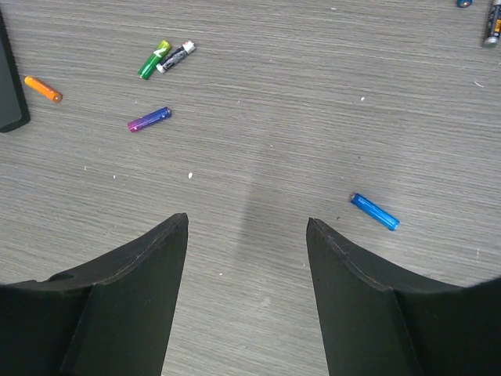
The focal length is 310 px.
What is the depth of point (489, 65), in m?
0.257
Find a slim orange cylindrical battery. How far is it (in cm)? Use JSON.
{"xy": [35, 84], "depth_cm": 31.9}
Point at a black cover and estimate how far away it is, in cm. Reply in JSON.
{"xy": [14, 115], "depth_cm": 31.7}
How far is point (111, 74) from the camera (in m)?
0.315
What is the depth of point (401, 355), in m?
0.062
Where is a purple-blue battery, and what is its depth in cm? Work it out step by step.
Position in the image: (138, 124)
Edge pixels: (128, 129), (170, 110)
Apparent size = sqrt((170 - 128)^2 + (129 - 110)^2) = 46 px
Real size ≈ 4.5 cm
Distance = focal length * real size / apparent size = 310 * 4.5 / 46 = 30.3 cm
